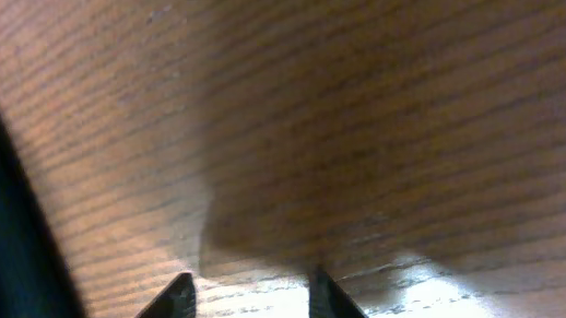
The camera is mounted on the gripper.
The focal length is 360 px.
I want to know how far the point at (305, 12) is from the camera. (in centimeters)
8 cm
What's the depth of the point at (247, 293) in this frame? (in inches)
4 in
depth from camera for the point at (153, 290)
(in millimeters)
106 mm
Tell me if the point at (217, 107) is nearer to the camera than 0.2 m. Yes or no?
Yes
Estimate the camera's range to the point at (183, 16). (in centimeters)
8 cm
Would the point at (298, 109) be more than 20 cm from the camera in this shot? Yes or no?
No
